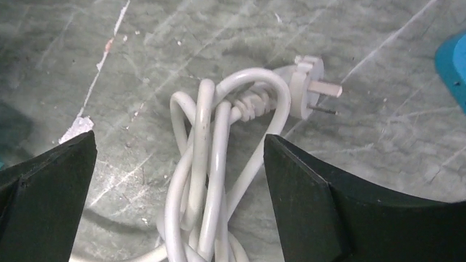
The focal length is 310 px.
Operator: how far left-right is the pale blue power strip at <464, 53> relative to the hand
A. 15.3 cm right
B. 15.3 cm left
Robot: A. 15.3 cm right
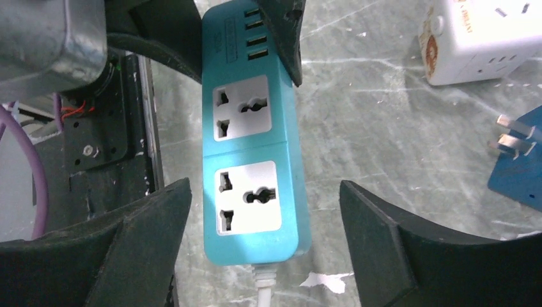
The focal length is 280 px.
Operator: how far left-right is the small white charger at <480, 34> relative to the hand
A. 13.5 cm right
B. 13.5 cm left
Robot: A. 13.5 cm right
